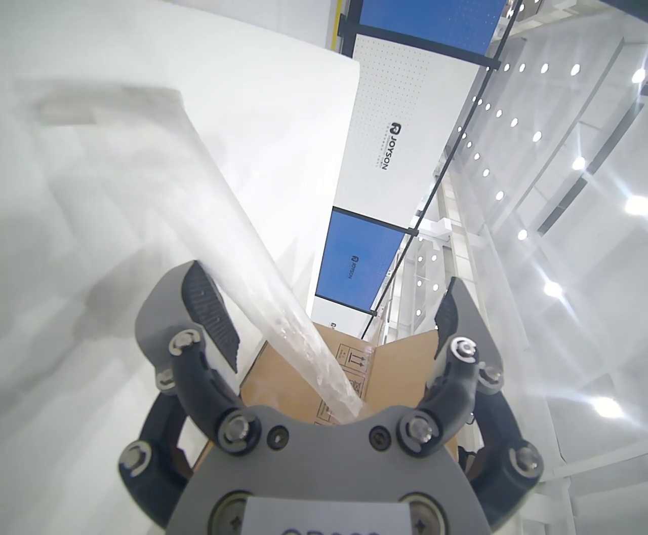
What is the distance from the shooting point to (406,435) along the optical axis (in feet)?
0.20

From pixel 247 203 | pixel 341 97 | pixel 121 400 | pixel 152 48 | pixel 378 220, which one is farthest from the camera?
pixel 378 220

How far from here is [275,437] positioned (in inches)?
2.52

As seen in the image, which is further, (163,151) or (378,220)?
(378,220)

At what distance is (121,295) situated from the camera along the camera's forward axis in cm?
11.0

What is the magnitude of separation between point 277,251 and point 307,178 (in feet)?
0.32

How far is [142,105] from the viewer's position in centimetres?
8.8

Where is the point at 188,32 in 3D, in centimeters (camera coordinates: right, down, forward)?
(-5.8, -9.6, 9.0)

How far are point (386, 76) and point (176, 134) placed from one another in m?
2.35

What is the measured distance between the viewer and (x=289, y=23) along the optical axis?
1127mm

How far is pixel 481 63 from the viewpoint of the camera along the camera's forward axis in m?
1.62

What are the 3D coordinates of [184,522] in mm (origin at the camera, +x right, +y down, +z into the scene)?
(-31, 54, 46)

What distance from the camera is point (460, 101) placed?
5.906ft

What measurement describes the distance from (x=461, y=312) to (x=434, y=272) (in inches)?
266.42

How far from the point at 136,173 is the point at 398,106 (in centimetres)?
235.7

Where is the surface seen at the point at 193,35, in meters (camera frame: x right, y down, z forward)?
(-0.057, -0.097, 0.093)

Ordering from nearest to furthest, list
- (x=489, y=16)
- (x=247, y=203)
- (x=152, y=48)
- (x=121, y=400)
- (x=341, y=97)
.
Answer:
(x=152, y=48), (x=121, y=400), (x=247, y=203), (x=341, y=97), (x=489, y=16)

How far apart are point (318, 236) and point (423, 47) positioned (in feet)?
6.85

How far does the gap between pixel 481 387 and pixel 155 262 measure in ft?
0.50

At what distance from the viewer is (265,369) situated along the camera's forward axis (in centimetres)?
32.8

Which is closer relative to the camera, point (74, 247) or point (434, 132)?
point (74, 247)

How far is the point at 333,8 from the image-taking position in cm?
152.0

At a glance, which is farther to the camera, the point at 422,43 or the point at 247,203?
the point at 422,43
